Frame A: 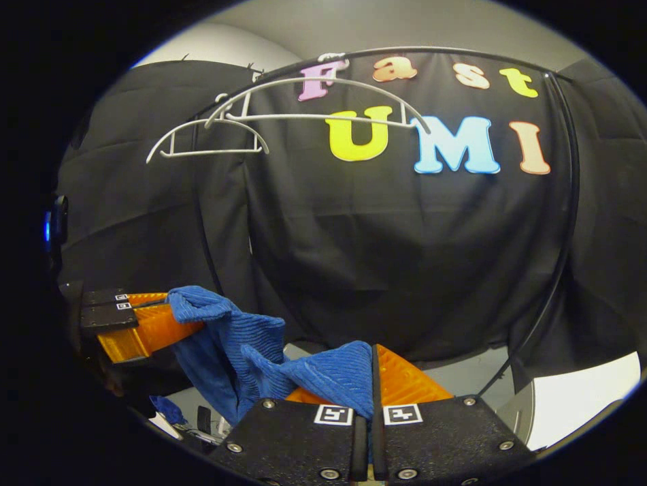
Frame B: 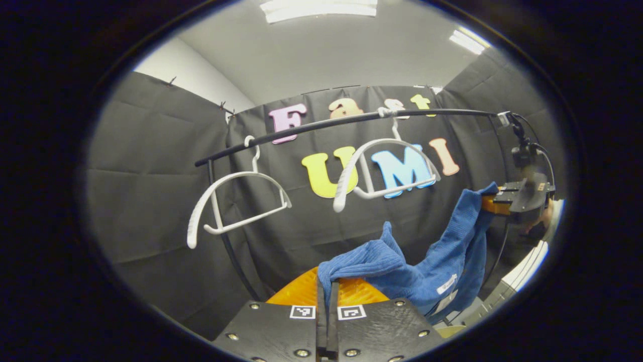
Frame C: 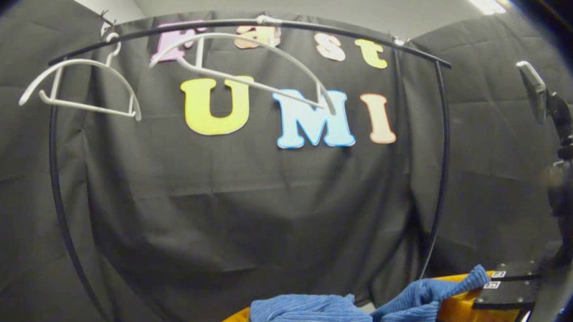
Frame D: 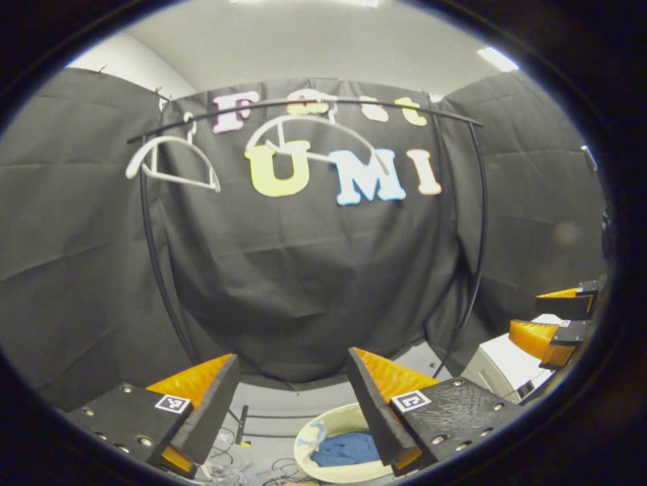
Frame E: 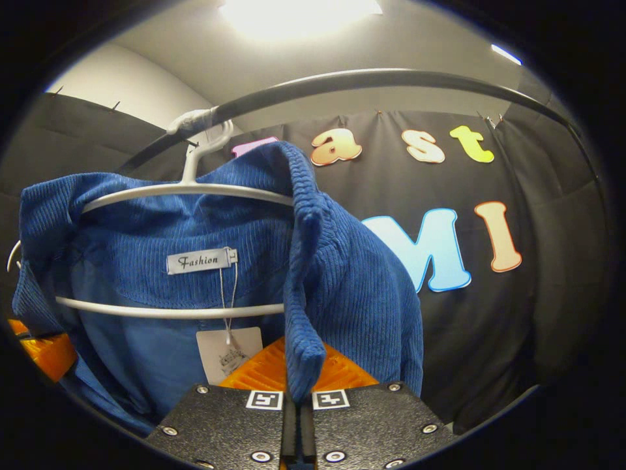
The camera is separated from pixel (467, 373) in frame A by 78.9 centimeters.
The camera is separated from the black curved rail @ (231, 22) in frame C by 35.6 centimeters.
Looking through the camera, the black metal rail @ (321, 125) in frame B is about 31.7 centimeters away.
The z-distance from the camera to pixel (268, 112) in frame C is 98.8 centimeters.
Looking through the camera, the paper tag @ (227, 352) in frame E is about 11.7 centimeters away.
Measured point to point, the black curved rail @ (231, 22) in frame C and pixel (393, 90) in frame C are 111.2 centimeters apart.
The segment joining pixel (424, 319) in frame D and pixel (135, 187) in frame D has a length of 187.9 centimeters.
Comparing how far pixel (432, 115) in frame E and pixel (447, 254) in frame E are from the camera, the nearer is pixel (447, 254) in frame E.
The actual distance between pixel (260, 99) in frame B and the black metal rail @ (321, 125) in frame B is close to 294.9 centimeters.
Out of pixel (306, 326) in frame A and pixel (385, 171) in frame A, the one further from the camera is pixel (306, 326) in frame A.
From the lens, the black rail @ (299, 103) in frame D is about 37.6 centimeters away.
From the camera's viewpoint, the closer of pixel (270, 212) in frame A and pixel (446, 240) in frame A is pixel (446, 240) in frame A.
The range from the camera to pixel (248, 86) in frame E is 158.5 centimeters.
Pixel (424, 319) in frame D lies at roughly 123.3 centimeters from the camera.
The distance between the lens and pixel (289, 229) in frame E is 15.6 centimeters.
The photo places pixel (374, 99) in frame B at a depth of 104.7 centimeters.
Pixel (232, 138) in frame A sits 98.3 centimeters from the camera.
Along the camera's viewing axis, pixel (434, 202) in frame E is 66.3 centimeters out.
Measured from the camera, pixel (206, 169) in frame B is 80.8 centimeters away.
